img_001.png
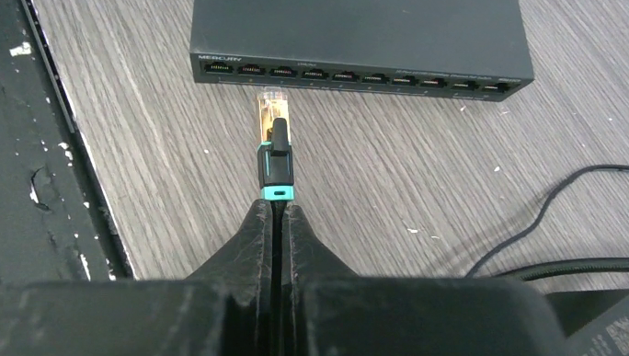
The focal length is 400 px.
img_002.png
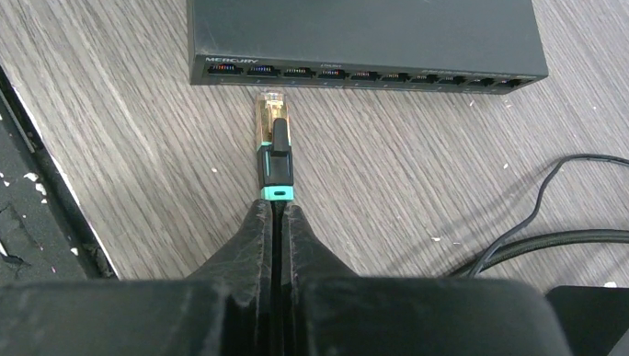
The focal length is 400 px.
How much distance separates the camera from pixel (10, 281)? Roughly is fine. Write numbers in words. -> one hundred eighteen millimetres
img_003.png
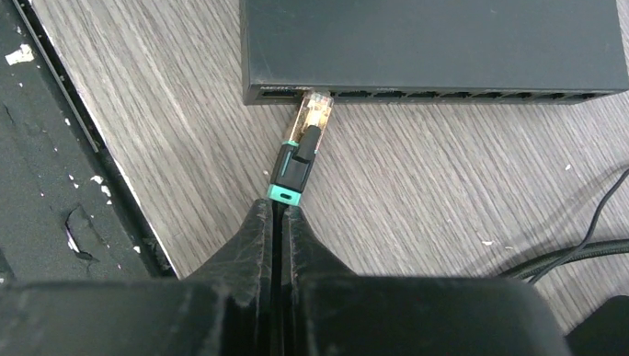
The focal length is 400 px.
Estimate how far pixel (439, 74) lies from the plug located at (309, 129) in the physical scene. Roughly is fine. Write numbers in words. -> fifty-three millimetres
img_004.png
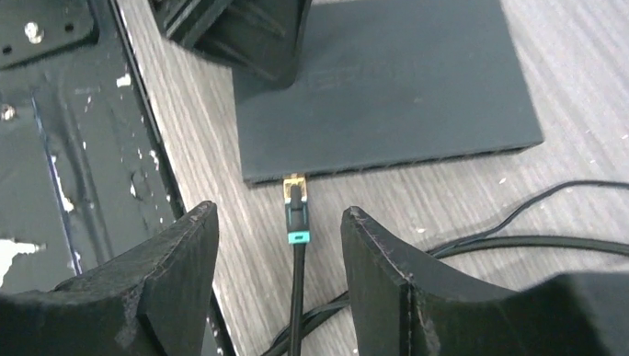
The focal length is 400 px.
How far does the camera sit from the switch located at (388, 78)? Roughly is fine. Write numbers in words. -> two hundred seventeen millimetres
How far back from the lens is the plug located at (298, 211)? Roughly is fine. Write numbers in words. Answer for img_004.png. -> two hundred eight millimetres
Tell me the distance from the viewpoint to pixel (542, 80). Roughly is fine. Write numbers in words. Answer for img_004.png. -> two hundred forty-eight millimetres
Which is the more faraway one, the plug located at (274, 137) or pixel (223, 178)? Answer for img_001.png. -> pixel (223, 178)
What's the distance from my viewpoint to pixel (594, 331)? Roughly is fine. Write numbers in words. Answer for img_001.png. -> one hundred forty-one millimetres
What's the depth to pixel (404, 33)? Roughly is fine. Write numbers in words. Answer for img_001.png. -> one hundred eighty-three millimetres
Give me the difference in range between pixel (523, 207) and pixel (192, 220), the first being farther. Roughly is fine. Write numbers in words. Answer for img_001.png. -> thirty-two millimetres
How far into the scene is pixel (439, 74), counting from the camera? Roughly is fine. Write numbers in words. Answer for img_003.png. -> one hundred fifty millimetres
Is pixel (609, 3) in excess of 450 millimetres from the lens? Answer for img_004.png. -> no
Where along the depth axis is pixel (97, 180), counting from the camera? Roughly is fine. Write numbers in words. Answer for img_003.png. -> one hundred thirty-seven millimetres
